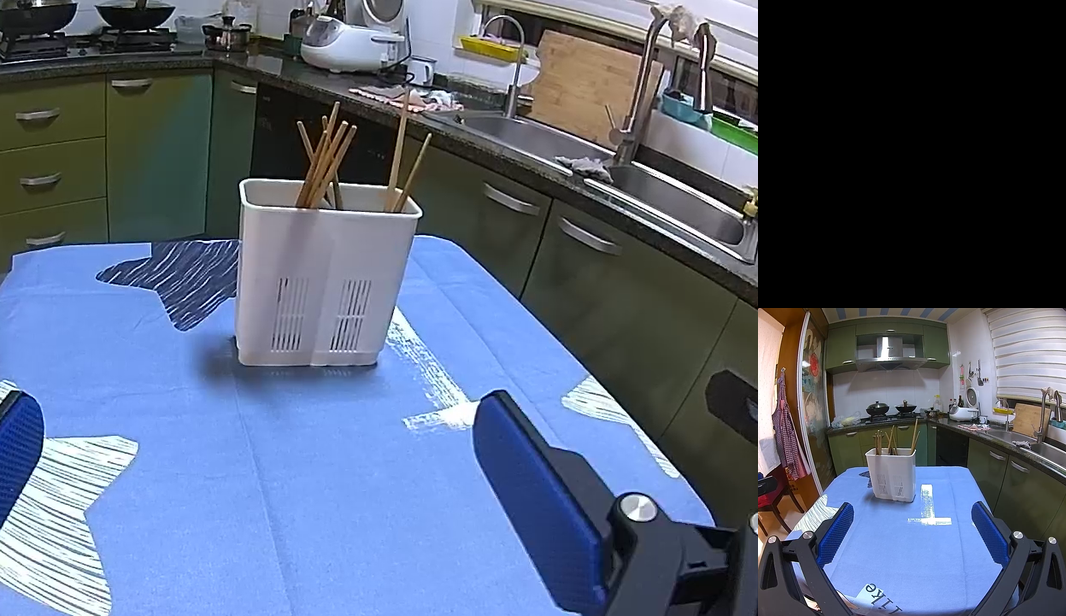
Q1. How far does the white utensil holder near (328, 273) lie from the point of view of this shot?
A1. I'd estimate 0.42 metres.

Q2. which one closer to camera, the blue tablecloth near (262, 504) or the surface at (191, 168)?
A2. The nearer one is the blue tablecloth near (262, 504).

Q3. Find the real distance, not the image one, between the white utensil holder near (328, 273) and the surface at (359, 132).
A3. 0.92 metres or so.

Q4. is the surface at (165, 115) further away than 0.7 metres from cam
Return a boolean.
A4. True

